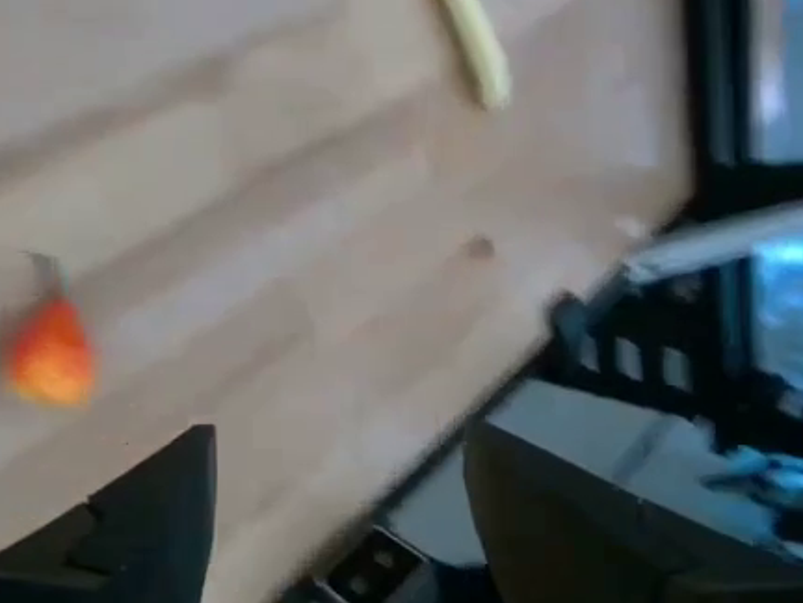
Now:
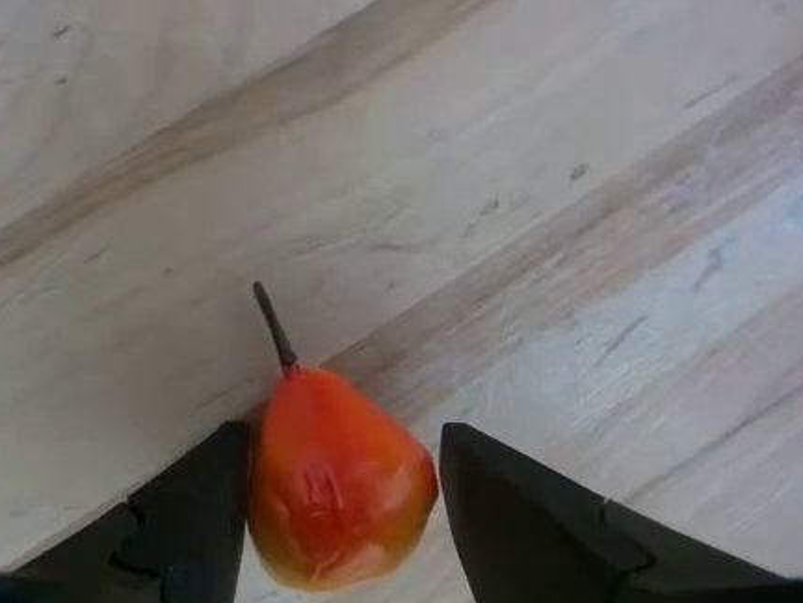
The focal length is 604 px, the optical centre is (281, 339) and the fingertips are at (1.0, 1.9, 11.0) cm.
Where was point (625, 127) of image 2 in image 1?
[155, 208]
